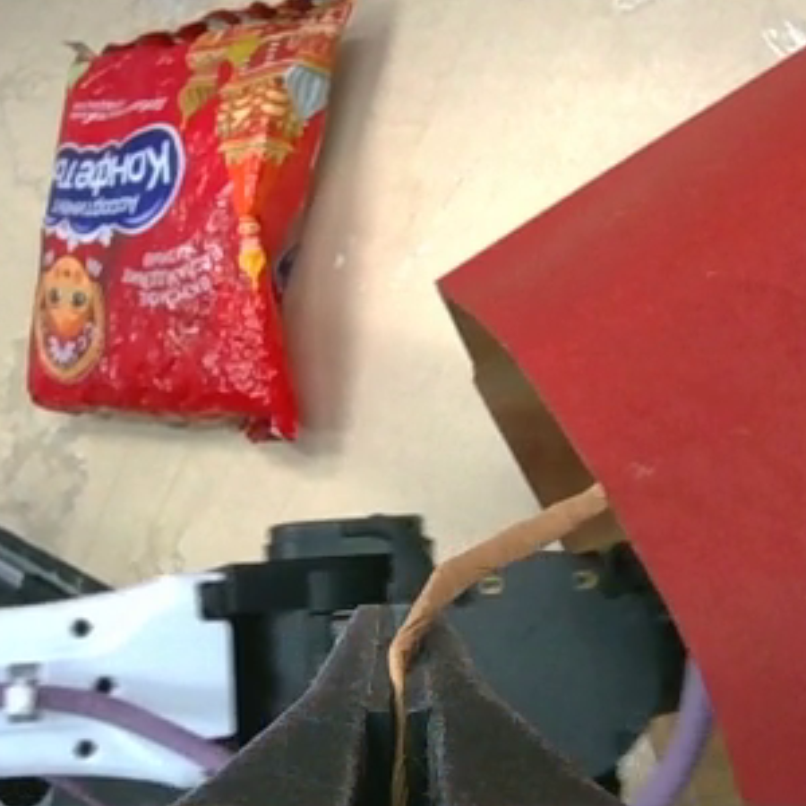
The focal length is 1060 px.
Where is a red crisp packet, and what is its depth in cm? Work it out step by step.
Pixel: (194, 122)
Edges: (158, 416), (210, 16)
Size in pixels = sqrt((210 - 158)^2 + (416 - 16)^2) = 403 px
Actual size: about 22.3 cm
Depth = focal length * actual size / size in pixels = 1060 * 22.3 / 403 = 58.7 cm
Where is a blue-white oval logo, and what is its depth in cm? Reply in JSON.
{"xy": [111, 189], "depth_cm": 57.3}
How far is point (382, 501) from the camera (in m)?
0.541
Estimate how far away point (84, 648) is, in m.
0.296
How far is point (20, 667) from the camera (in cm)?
28.9
